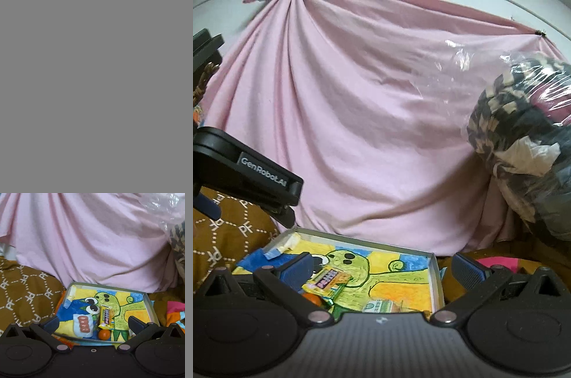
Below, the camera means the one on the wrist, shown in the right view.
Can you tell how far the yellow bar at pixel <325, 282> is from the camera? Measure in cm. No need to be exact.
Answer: 33
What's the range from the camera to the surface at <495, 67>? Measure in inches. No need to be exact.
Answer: 14
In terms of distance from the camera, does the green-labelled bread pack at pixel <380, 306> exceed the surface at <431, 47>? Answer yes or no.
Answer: no
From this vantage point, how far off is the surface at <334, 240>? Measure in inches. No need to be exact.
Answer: 20
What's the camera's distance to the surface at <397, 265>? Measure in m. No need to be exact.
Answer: 0.46
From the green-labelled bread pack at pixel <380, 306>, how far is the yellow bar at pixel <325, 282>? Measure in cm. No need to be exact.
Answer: 11
